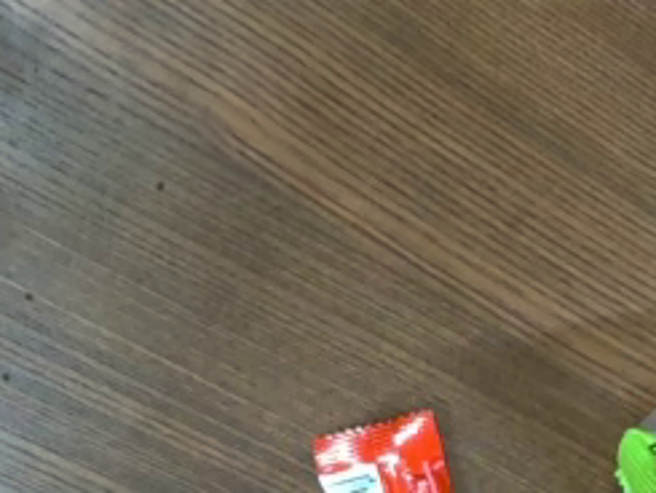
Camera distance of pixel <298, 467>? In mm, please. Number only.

237

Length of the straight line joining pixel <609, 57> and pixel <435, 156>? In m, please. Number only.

0.059

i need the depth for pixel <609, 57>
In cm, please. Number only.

25.2

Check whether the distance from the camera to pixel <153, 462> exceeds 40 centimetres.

no

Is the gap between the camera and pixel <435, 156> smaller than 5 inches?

no

